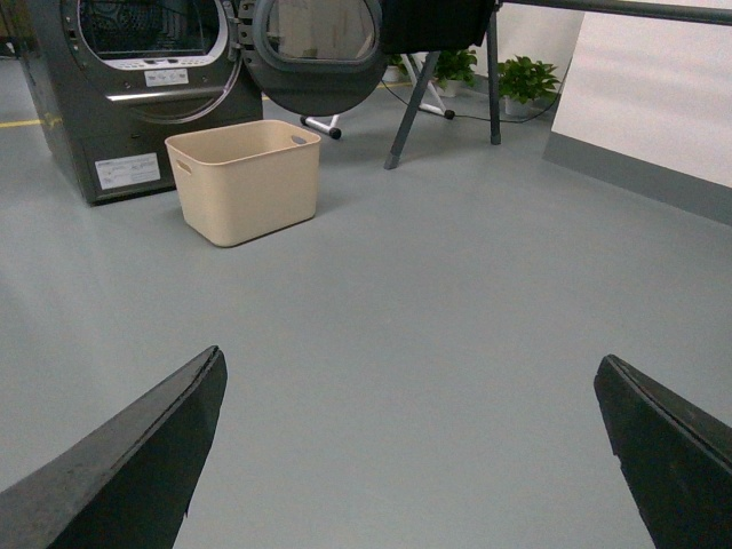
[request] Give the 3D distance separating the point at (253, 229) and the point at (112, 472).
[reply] 118.6cm
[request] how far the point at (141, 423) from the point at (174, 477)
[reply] 1.4cm
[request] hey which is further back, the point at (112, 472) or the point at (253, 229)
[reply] the point at (253, 229)
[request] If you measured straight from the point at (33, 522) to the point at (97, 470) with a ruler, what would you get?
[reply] 0.9cm
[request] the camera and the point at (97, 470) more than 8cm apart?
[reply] no
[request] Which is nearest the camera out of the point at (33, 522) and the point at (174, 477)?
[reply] the point at (33, 522)
